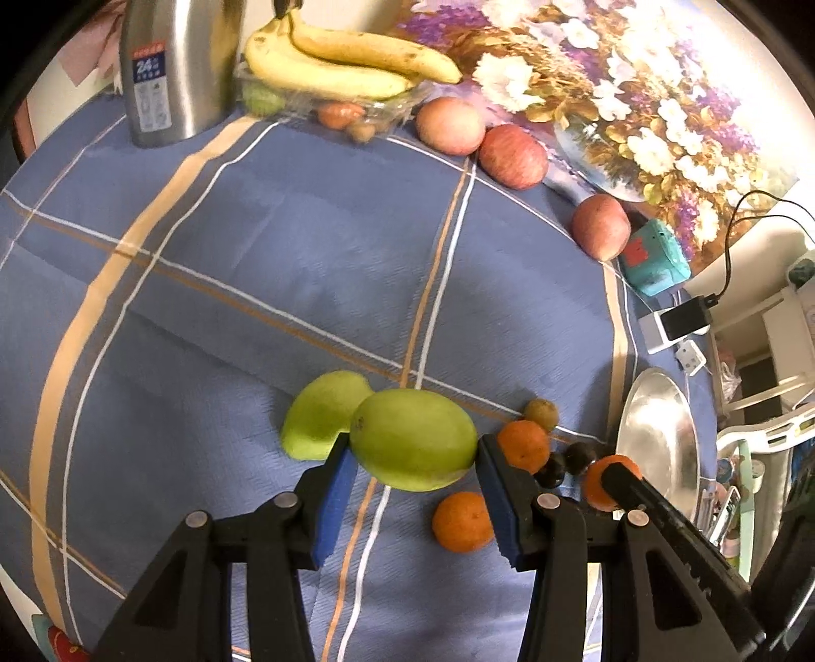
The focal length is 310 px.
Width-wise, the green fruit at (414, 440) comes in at 5cm.
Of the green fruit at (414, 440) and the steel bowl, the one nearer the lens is the green fruit.
